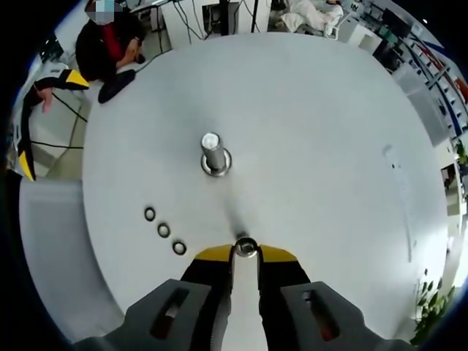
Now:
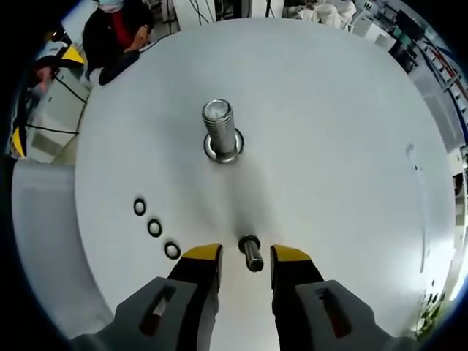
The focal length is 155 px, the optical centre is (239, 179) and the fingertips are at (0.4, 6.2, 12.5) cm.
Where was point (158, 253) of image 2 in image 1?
[167, 250]
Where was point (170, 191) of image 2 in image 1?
[175, 200]
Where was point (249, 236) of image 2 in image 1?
[244, 238]
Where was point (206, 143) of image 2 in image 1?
[202, 161]
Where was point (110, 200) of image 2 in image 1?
[121, 210]
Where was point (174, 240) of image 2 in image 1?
[181, 240]
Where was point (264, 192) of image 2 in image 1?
[252, 199]
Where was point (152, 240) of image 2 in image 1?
[161, 240]
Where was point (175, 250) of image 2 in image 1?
[182, 247]
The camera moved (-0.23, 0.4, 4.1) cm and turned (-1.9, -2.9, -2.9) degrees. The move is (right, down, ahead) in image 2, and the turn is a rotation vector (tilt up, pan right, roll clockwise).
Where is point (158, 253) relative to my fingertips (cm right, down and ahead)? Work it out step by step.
Match in image 1: (167, 250)
Lens distortion: too large to triangulate
Depth by eye ~ 13.3 cm
Right of the camera ~ -8.4 cm
Down from the camera ~ 7.7 cm
From the fingertips = (right, down, depth) - fingertips = (-8.4, 7.7, 13.3) - (0.4, 6.2, 12.5) = (-8.8, 1.5, 0.8) cm
Between the fingers? no
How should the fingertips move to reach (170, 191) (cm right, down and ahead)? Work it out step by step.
Match in image 1: (175, 200)
Lens distortion: small
Without the rotation = (175, 200) rotated by (1.9, 2.9, 2.9) degrees = (183, 191)
Parallax in x = 183 - 170 = 13 px
Pixels from centre = 183 - 239 = -56 px
Depth = (focal length * move right - pixels from centre * move ahead) / parallax = (155 * (-0.23) - (-56) * 4.1) / 13 = (-35.65 - (-229.6)) / 13 = 193.95 / 13 = 14.9 cm
Right of the camera ~ -7.1 cm
Down from the camera ~ 1.3 cm
From the fingertips = (right, down, depth) - fingertips = (-7.1, 1.3, 14.9) - (0.4, 6.2, 12.5) = (-7.5, -4.9, 2.4) cm
Between the fingers? no
